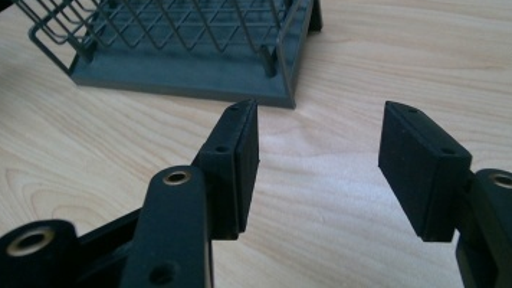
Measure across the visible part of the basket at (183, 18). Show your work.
True span ≈ 24.5 cm
Edges: (33, 25), (321, 25)
Span in the image = 321 - 33 = 288 px
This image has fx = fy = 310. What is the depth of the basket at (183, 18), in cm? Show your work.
Depth = focal length * true span / span in the image = 310 * 24.5 / 288 = 26.4 cm
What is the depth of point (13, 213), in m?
0.225
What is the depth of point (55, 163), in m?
0.246
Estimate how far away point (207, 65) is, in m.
0.251
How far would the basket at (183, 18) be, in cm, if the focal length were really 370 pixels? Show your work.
Depth = focal length * true span / span in the image = 370 * 24.5 / 288 = 31.5 cm
